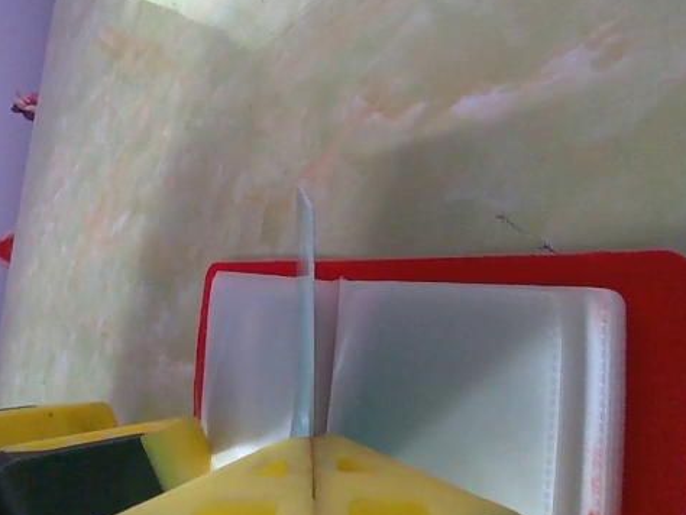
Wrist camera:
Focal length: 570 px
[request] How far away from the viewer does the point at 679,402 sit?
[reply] ~9.4 cm
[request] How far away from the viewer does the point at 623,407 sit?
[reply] ~9.9 cm
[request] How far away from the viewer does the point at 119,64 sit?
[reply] ~36.2 cm
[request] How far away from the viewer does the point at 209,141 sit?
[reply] ~24.3 cm
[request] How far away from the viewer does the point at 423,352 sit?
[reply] ~13.0 cm
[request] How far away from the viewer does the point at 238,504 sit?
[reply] ~7.1 cm
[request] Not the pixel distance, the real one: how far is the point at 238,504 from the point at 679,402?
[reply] ~7.1 cm
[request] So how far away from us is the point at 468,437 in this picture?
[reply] ~11.8 cm
